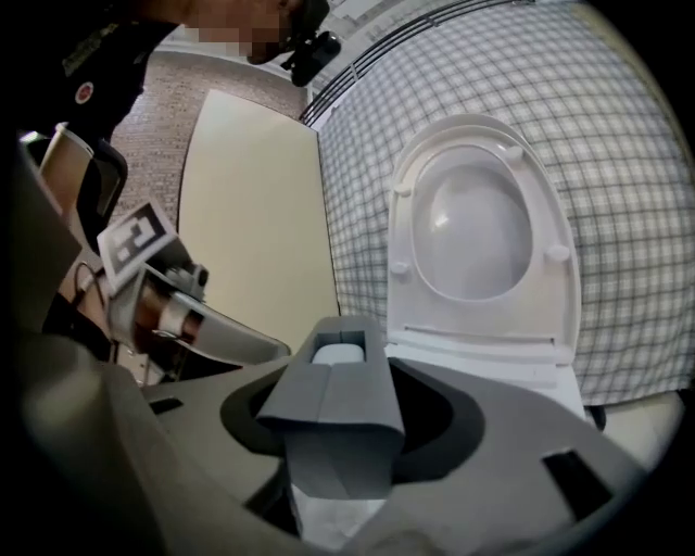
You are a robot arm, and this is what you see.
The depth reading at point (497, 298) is 0.216 meters.
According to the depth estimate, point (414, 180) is 0.324 meters from the camera.
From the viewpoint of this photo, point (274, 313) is 0.811 meters away.
